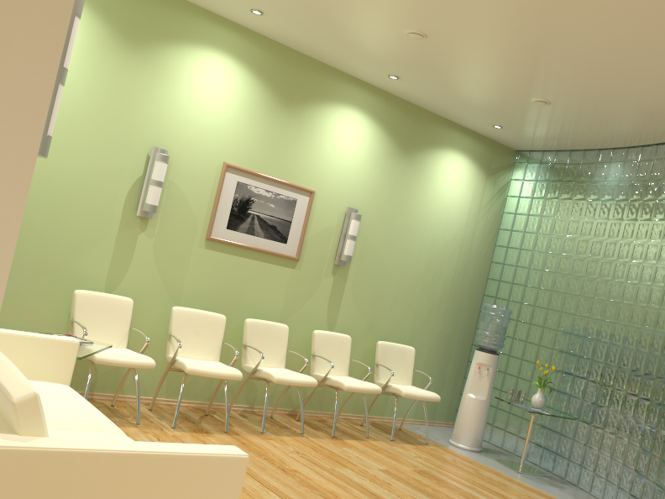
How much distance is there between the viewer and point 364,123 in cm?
742

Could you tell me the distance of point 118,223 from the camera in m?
6.10

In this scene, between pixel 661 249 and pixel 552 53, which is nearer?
pixel 552 53

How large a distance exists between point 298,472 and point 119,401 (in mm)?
1809

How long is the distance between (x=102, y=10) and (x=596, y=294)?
5.16m

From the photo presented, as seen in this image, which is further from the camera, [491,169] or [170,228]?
[491,169]

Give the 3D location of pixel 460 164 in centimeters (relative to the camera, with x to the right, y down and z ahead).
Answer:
(142, -95, 825)

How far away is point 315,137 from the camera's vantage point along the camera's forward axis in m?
7.10

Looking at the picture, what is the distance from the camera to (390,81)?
7151mm

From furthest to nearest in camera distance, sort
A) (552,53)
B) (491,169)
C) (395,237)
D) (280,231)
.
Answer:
(491,169) → (395,237) → (280,231) → (552,53)

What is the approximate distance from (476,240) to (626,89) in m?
3.11

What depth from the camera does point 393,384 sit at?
7580 millimetres

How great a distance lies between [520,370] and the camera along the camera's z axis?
8.01 meters

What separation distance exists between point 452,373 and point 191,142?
13.5ft

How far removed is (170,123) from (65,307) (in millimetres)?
1711

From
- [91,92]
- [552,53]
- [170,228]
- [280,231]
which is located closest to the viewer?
[552,53]

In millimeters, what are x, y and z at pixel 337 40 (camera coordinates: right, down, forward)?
(41, -1746, 6297)

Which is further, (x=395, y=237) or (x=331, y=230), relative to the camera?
(x=395, y=237)

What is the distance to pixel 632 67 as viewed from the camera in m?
5.23

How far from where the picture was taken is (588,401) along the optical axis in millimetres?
7060

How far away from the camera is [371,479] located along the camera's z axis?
18.3 ft

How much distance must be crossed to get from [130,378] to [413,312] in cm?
317

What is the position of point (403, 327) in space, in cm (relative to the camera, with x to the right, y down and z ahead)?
(77, 84, 804)
